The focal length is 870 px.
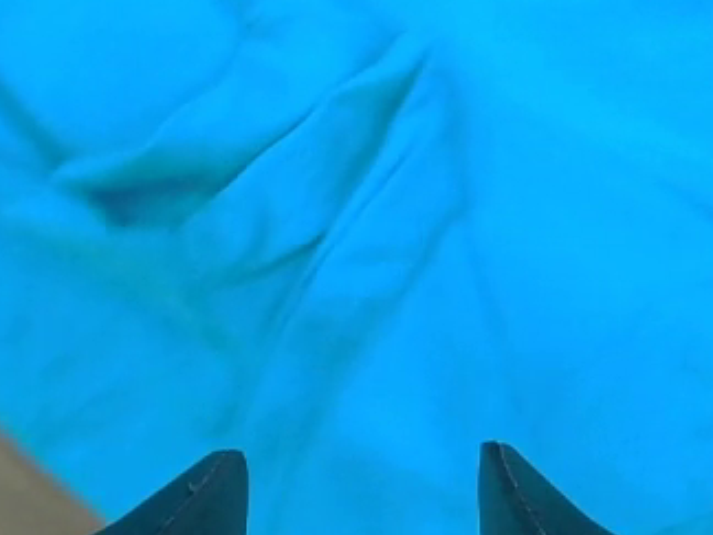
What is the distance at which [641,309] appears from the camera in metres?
0.241

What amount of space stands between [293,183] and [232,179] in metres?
0.015

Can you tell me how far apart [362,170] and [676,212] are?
8.7cm

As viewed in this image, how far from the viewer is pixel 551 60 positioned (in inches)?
9.00

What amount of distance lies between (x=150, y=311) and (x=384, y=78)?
0.084 m

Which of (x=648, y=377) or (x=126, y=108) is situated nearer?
(x=126, y=108)

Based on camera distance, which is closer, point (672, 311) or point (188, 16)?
point (188, 16)

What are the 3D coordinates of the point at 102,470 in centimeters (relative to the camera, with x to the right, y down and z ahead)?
(-6.7, 5.4, 22.9)

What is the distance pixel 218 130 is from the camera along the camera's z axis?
22.0 centimetres

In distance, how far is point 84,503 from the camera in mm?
231

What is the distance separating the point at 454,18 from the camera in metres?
0.225

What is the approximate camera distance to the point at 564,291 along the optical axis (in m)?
0.239

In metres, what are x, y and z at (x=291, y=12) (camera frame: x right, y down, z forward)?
(-0.016, -0.062, 0.220)

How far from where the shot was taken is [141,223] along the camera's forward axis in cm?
22.1

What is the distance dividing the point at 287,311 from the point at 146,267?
0.037 metres

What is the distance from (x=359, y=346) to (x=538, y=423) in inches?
2.21

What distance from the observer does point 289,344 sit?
9.09 inches

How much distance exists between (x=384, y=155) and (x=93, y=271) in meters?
0.079

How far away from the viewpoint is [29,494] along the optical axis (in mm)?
229

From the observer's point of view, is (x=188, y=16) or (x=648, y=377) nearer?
(x=188, y=16)

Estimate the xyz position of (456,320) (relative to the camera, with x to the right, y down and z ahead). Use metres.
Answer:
(0.027, 0.015, 0.237)
